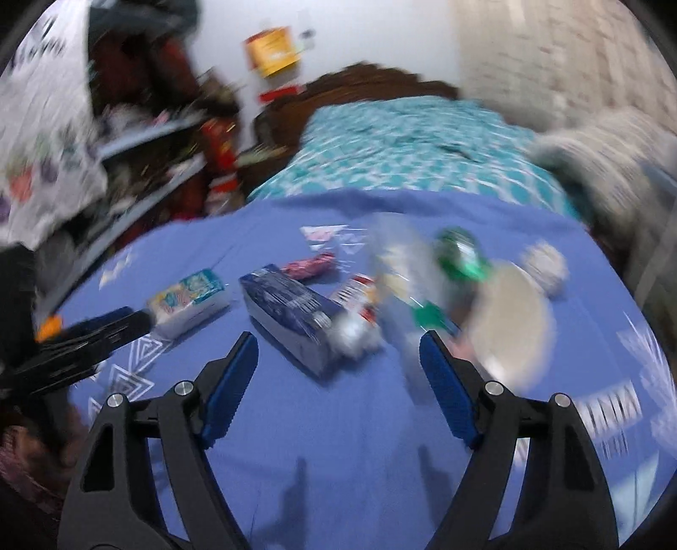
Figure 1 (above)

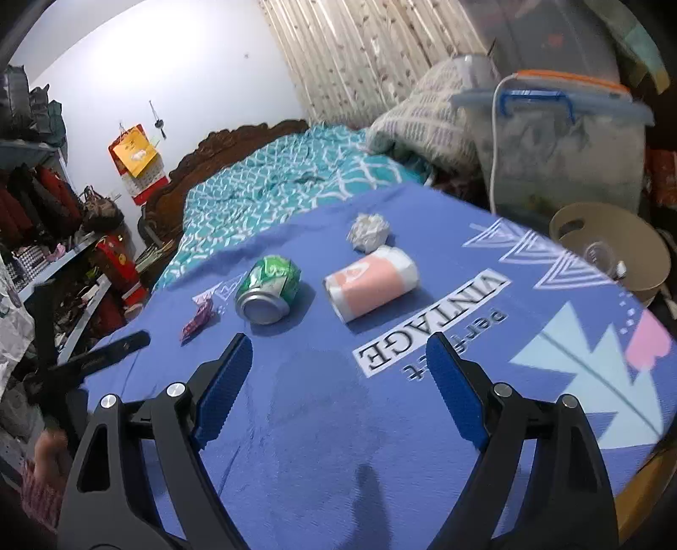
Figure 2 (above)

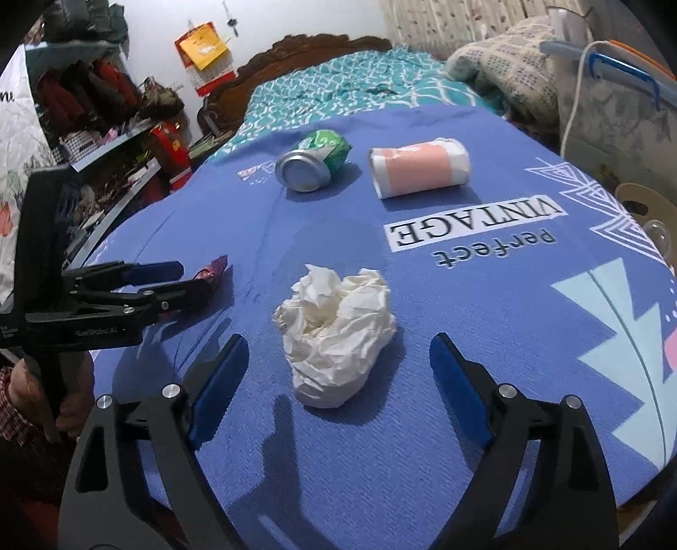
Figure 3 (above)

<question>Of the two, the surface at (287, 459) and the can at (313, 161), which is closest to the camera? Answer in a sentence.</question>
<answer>For the surface at (287, 459) versus the can at (313, 161), closer to the camera is the surface at (287, 459).</answer>
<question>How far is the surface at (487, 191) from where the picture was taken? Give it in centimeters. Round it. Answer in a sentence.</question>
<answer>The surface at (487, 191) sits 21 cm from the camera.</answer>
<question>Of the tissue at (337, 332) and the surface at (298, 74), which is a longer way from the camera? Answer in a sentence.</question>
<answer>Of the tissue at (337, 332) and the surface at (298, 74), the one sitting further away is the surface at (298, 74).</answer>
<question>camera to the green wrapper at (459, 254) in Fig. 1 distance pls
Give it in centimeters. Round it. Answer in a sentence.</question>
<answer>The camera is separated from the green wrapper at (459, 254) in Fig. 1 by 20 cm.</answer>
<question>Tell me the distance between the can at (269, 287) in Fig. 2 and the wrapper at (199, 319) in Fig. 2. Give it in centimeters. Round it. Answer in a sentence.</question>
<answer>Between the can at (269, 287) in Fig. 2 and the wrapper at (199, 319) in Fig. 2, the distance is 16 cm.</answer>
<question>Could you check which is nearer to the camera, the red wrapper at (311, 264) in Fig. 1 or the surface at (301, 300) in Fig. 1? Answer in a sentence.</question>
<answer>Depth-wise, of the red wrapper at (311, 264) in Fig. 1 and the surface at (301, 300) in Fig. 1, the nearer is the surface at (301, 300) in Fig. 1.</answer>
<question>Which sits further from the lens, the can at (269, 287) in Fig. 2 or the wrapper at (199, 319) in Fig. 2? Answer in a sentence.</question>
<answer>Given the wrapper at (199, 319) in Fig. 2 and the can at (269, 287) in Fig. 2, the farther one from the lens is the wrapper.</answer>
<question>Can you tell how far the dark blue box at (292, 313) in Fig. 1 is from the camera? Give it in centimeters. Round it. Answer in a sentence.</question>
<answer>Along the camera's viewing axis, the dark blue box at (292, 313) in Fig. 1 is 21 cm out.</answer>
